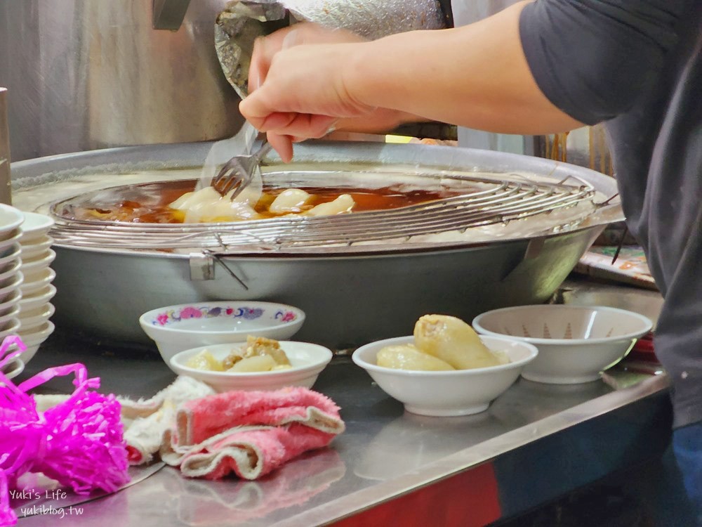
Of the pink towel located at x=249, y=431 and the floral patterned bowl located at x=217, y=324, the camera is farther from the floral patterned bowl.
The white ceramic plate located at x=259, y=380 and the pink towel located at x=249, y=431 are 7.2 cm apart.
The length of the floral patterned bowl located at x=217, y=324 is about 14.7 cm.
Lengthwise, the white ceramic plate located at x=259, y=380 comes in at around 12.9 cm.
